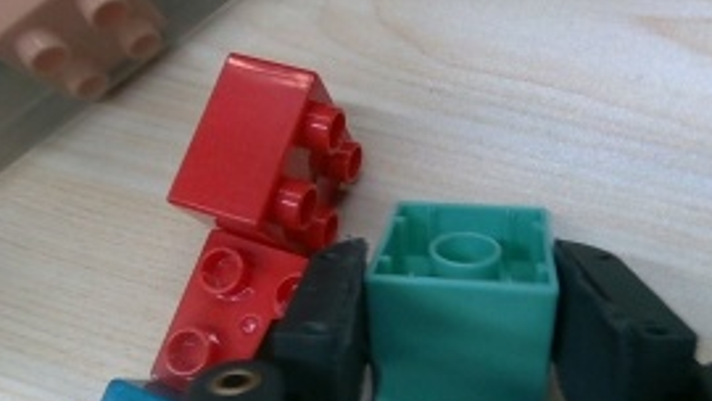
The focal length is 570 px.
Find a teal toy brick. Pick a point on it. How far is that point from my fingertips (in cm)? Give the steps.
Where the fingertips would meet: at (455, 291), depth ≈ 11.2 cm
Teal toy brick: at (460, 278), depth ≈ 9.1 cm
Forward = object depth − fingertip depth = 9.1 − 11.2 = -2.1 cm
Right of the fingertips ≈ -0.1 cm
Down from the fingertips ≈ -0.4 cm
Total distance = √(forward² + right² + down²) = √((-2.1)² + (-0.1)² + (-0.4)²) = 2.1 cm
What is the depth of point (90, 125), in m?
0.148
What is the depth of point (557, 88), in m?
0.133
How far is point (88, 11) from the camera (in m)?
0.120
